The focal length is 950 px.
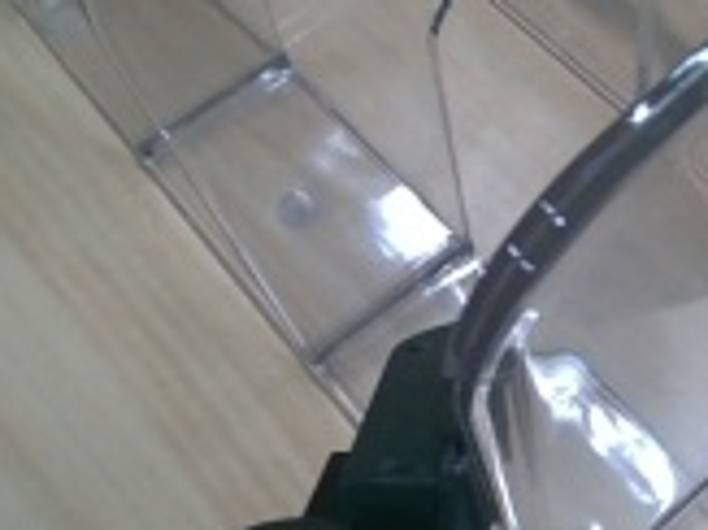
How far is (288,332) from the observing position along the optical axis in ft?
0.740

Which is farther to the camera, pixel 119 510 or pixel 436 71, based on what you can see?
pixel 436 71

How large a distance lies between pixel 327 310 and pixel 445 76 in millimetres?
73

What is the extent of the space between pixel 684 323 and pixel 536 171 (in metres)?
0.056

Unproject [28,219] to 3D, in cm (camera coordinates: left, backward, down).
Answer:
(8.0, -26.1, -1.1)

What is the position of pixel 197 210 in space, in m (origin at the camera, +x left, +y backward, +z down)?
(0.037, -0.250, -0.013)

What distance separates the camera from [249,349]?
22.6 cm

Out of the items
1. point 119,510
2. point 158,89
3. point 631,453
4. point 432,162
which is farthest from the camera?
point 158,89

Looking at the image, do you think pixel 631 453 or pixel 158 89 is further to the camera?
pixel 158 89

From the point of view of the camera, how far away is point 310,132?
25.4 cm

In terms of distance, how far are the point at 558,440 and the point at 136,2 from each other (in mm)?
179

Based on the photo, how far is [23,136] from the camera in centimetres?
27.6

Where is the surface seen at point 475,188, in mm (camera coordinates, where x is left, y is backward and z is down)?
(-31, -235, -19)

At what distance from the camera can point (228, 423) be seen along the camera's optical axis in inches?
8.58

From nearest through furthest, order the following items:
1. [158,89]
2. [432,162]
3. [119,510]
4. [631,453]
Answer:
[631,453] < [119,510] < [432,162] < [158,89]

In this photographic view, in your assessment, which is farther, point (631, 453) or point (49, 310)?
point (49, 310)

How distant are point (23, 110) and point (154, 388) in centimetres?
9.7

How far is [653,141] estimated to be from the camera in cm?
7.2

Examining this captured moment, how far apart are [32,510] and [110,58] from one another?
0.418 ft

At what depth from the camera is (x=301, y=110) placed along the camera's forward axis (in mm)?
259

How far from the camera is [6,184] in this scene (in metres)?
0.268

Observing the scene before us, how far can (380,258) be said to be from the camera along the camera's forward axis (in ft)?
0.756

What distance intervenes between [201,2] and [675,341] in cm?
16.7
